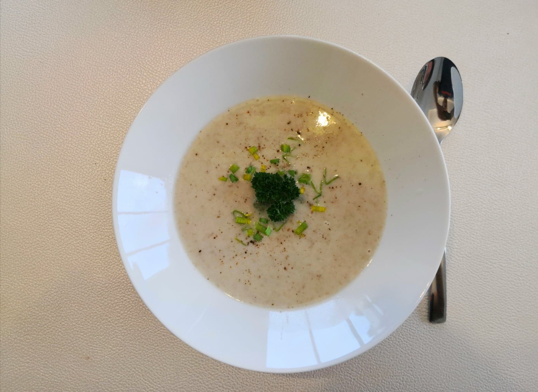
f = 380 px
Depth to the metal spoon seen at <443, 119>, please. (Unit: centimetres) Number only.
29.9
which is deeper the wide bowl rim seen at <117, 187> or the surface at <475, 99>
surface at <475, 99>
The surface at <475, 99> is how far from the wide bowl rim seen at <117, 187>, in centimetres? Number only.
27.9
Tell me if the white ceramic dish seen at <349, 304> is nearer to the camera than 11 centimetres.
No
